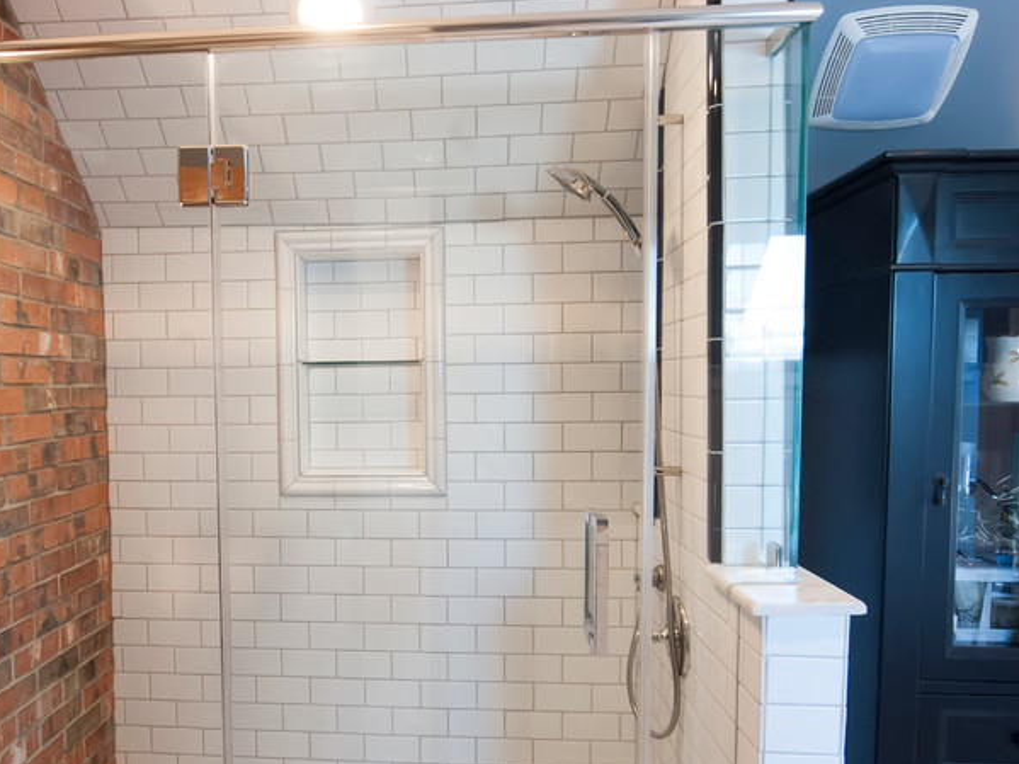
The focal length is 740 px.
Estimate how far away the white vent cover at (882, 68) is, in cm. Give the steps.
Opposite edges: (809, 125), (976, 11)
Physical span ≈ 44.0 cm
Span in the image = √((976 - 809)² + (125 - 11)²) = 202 px
Distance = focal length · physical span / span in the image = 740 · 44.0 / 202 = 161.2 cm
